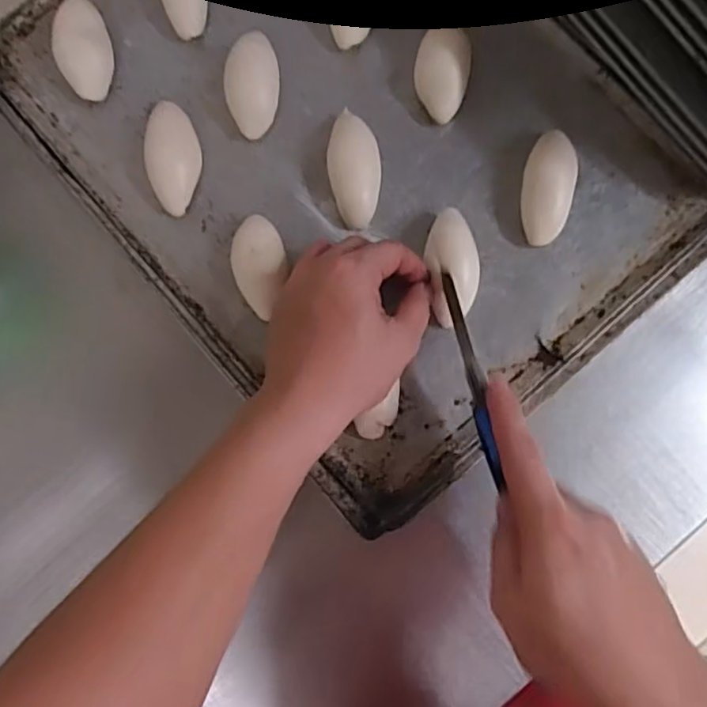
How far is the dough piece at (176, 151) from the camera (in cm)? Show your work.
Endpoints: (174, 103), (174, 217)
Physical span ≈ 8.2 cm
Apparent span = 217 - 103 = 114 px
Focal length ≈ 620 px
Distance from the camera = focal length * physical span / apparent span = 620 * 8.2 / 114 = 44.6 cm
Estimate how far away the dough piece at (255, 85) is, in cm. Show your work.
Endpoints: (252, 30), (252, 141)
Physical span ≈ 7.9 cm
Apparent span = 141 - 30 = 111 px
Distance from the camera = focal length * physical span / apparent span = 620 * 7.9 / 111 = 44.1 cm
